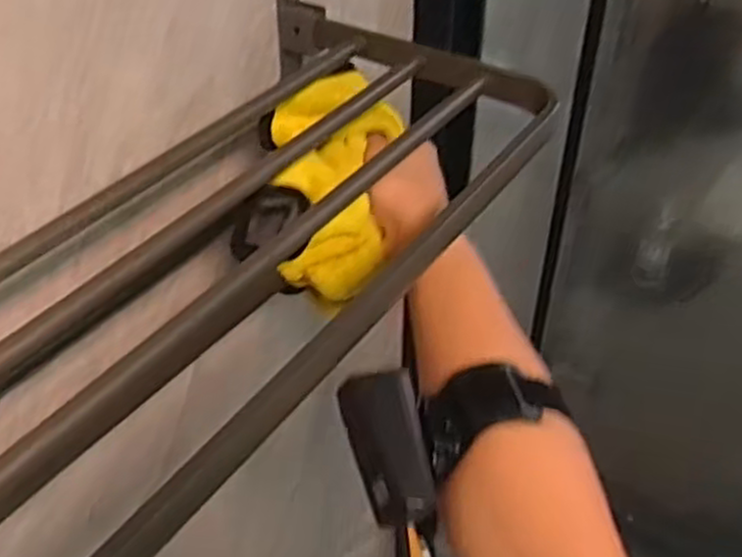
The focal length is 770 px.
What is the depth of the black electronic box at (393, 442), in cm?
36.0
